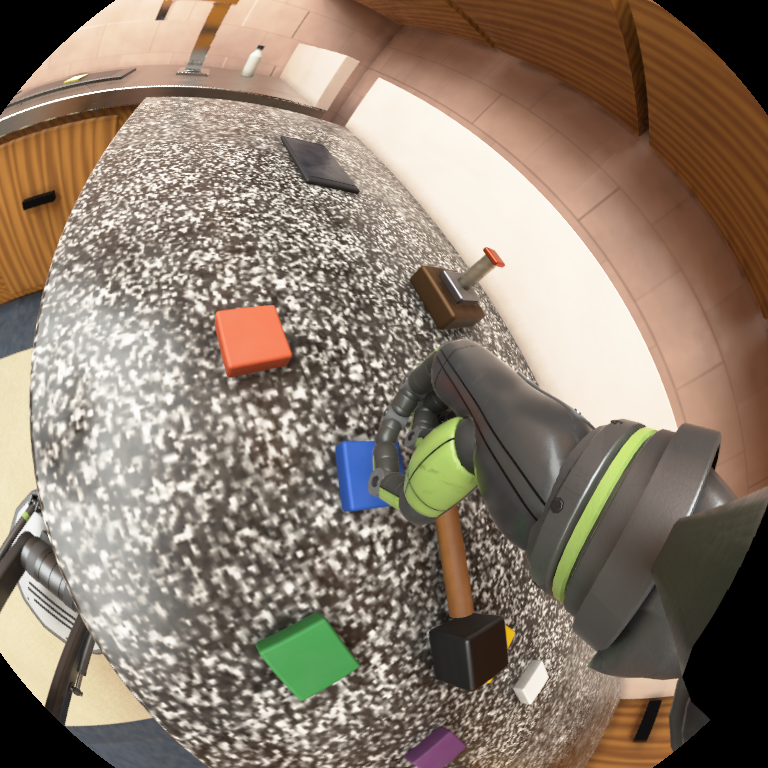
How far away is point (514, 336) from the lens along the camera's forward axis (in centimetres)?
49.6

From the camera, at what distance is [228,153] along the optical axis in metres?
0.300

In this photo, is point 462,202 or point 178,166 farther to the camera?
point 462,202

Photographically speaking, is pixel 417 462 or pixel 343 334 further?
pixel 343 334

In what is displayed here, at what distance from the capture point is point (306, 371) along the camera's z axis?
229 mm

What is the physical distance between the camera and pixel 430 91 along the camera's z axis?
2.618ft

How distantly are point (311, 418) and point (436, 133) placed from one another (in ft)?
2.286

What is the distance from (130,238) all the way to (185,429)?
0.687 ft

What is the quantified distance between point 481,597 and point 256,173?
615 mm

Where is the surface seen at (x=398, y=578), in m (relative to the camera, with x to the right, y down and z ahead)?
(0.012, 0.156, 0.189)

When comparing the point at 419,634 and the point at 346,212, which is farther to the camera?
the point at 346,212

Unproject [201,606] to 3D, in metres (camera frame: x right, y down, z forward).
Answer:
(-0.113, 0.138, 0.110)

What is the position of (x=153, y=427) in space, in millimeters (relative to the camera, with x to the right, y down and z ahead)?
(-153, 29, 142)

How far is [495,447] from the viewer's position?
79 mm

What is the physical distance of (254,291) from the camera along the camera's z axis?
232mm

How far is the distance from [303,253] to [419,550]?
1.062ft

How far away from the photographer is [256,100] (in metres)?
0.549

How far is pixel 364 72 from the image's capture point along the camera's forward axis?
0.982m

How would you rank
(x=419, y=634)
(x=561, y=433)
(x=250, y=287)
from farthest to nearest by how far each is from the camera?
1. (x=250, y=287)
2. (x=419, y=634)
3. (x=561, y=433)

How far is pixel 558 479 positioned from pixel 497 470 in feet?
0.062

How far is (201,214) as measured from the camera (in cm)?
23.0

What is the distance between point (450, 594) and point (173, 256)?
0.388 m

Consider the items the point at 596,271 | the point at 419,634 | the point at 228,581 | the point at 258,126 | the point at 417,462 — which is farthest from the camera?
the point at 258,126
